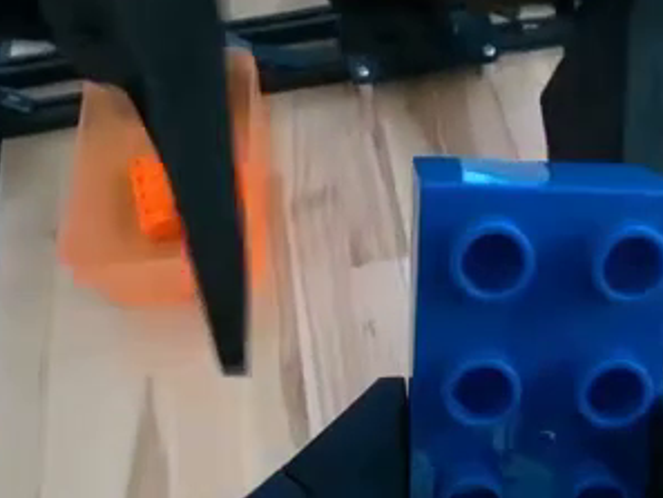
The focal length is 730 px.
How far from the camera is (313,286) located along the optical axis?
53.4 centimetres

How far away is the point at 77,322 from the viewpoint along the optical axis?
1.806 feet

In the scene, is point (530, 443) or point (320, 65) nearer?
point (530, 443)

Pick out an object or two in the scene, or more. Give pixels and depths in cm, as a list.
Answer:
- blue block [541, 403]: 8.8 cm

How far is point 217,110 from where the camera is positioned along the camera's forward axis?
0.367ft

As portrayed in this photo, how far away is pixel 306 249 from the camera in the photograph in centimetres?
55.2

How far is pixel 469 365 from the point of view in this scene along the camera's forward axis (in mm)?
86

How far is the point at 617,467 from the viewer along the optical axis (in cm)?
8.8

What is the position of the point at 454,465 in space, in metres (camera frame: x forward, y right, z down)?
(0.092, 0.016, 0.028)

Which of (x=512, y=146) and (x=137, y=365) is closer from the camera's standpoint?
(x=137, y=365)

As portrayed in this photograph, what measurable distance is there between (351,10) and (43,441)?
44.8cm

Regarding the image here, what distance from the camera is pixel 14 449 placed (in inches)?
20.04

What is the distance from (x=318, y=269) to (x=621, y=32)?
42.3cm

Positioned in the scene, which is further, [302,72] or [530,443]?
[302,72]

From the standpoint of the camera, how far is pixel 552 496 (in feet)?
0.297

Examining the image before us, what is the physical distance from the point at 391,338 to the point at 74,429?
220 mm

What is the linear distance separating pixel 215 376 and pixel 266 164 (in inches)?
7.01

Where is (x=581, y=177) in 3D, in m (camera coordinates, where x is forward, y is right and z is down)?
(0.089, 0.032, -0.009)
